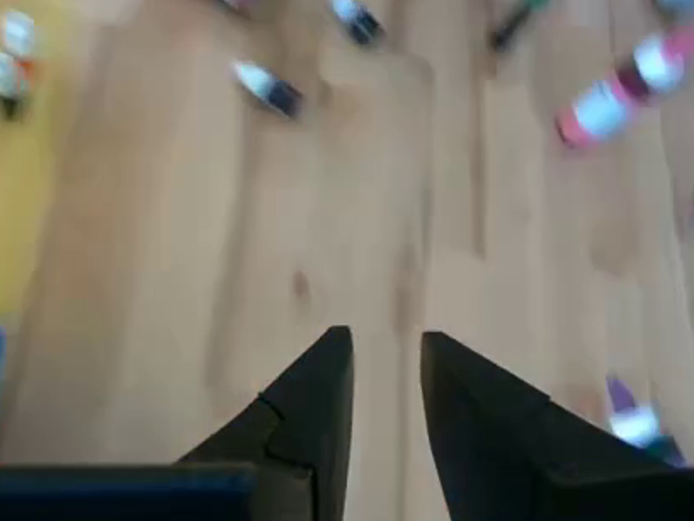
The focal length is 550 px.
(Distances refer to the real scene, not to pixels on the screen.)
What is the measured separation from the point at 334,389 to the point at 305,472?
2.3 cm

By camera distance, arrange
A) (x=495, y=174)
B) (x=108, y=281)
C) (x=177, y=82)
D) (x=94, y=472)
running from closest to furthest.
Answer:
(x=94, y=472)
(x=108, y=281)
(x=177, y=82)
(x=495, y=174)

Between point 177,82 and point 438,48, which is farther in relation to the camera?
point 438,48

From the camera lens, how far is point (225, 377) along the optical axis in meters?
0.308

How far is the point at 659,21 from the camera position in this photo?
0.536m

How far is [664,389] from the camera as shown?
0.393 m

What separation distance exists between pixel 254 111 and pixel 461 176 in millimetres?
155

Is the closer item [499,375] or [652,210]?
[499,375]

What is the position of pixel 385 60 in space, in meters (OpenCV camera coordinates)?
(0.029, -0.152, 0.417)

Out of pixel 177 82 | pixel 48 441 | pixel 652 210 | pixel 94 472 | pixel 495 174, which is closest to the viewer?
pixel 94 472

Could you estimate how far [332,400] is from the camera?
0.075 m

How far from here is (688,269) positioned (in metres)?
0.438

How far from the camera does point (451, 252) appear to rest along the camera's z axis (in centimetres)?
37.9

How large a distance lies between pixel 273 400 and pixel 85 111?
1.051 ft

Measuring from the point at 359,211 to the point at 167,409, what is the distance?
170 mm

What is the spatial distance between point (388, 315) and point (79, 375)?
7.10 inches

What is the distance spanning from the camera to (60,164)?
0.319 m

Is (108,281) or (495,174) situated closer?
(108,281)

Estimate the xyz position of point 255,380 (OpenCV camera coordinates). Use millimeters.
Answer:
(-52, 68, 312)

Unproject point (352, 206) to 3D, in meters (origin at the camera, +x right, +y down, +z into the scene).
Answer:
(0.004, -0.036, 0.368)

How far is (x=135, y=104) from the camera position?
34.6 centimetres

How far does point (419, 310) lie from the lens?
356 millimetres

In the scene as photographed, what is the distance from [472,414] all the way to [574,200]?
1.276 ft
